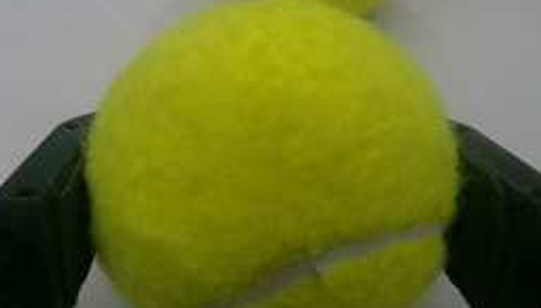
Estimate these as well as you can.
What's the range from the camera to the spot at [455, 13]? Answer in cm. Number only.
18.9

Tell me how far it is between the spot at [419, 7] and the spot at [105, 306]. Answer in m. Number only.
0.160

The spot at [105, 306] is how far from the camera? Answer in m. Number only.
0.109

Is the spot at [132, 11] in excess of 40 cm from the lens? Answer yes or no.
No.

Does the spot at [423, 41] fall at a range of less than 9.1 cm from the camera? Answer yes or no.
No.

